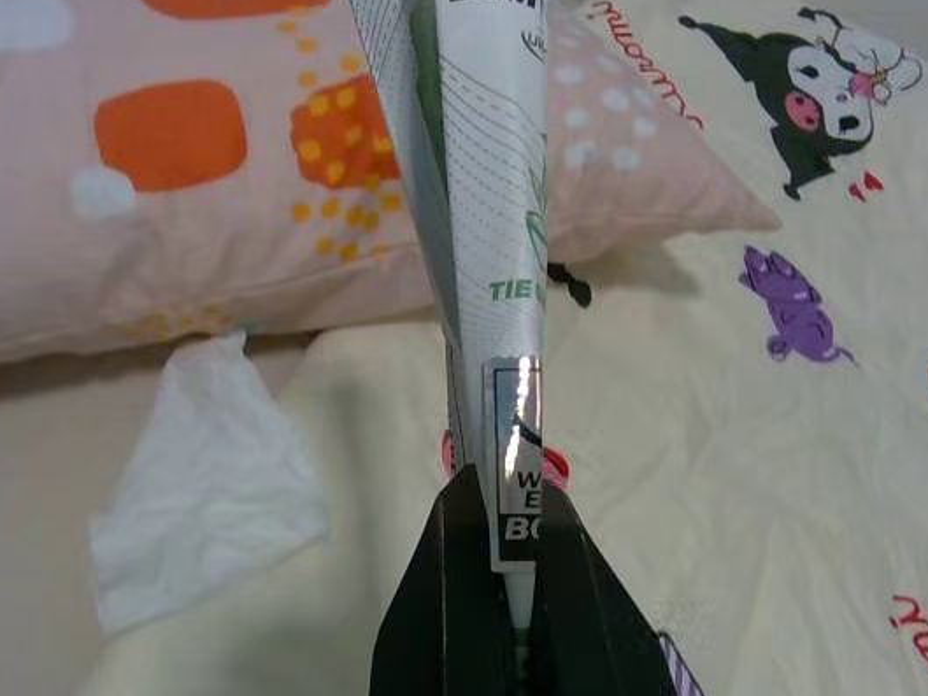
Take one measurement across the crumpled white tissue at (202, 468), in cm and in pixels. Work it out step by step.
Physical span ~ 9.5 cm
Opposite edges: (90, 528), (295, 420)
Span in pixels = sqrt((295 - 90)**2 + (528 - 420)**2) = 232 px
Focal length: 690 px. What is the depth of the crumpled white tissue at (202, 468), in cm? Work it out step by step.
Depth = focal length * physical span / span in pixels = 690 * 9.5 / 232 = 28.3 cm
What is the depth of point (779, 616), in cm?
37.4
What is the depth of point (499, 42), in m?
0.08
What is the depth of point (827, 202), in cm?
59.7
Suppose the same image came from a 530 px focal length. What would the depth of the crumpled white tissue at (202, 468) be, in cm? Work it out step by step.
Depth = focal length * physical span / span in pixels = 530 * 9.5 / 232 = 21.7 cm
